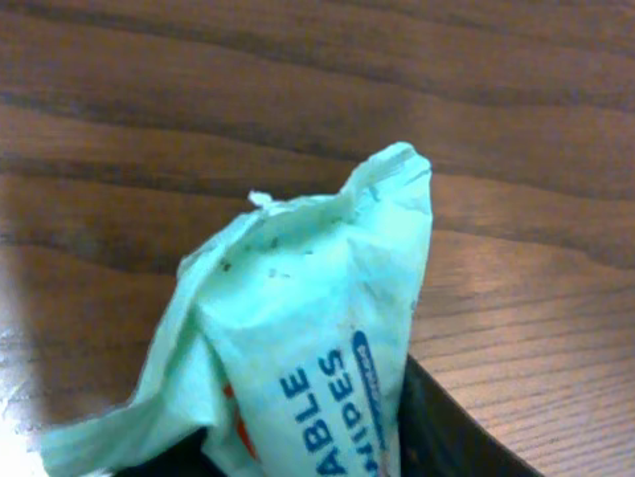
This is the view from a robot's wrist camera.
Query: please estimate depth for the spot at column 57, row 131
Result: It's about 7.8 centimetres away.
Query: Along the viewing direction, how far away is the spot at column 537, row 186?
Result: 11.9 centimetres or so.
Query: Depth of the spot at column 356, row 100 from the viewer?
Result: Its depth is about 9.7 centimetres.
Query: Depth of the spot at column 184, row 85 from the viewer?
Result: 8.4 centimetres or so.
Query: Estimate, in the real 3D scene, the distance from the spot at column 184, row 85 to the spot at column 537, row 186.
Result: roughly 9.5 centimetres
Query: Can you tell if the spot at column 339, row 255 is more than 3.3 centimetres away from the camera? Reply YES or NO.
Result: YES
